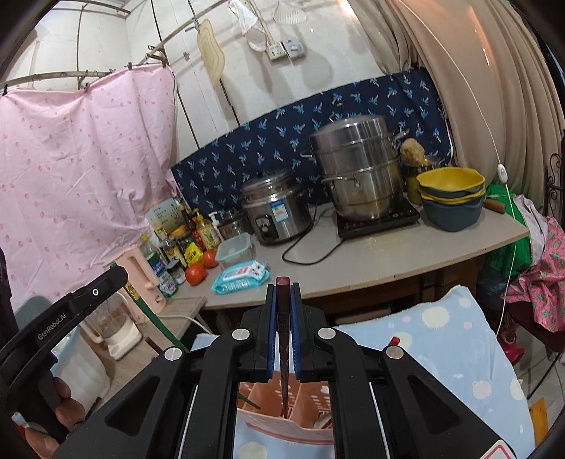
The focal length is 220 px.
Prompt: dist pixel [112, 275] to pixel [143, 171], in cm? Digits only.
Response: 102

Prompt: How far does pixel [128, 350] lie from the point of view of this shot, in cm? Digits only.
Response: 47

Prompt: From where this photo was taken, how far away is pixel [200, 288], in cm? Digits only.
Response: 76

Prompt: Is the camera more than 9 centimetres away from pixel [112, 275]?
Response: Yes.

